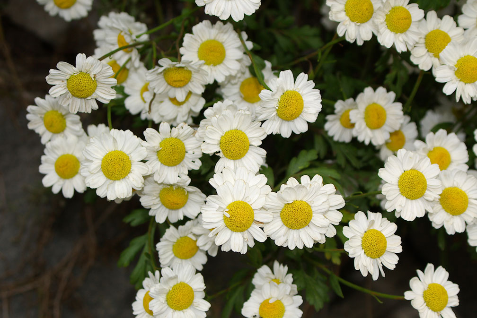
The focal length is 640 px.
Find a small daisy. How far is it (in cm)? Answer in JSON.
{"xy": [82, 83], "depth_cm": 17.1}
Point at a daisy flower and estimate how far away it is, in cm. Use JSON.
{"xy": [303, 212], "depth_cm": 16.4}
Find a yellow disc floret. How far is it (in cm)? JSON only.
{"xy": [296, 214], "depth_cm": 16.5}
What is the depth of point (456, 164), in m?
0.196
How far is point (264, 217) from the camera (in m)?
0.163
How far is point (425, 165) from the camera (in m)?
0.177
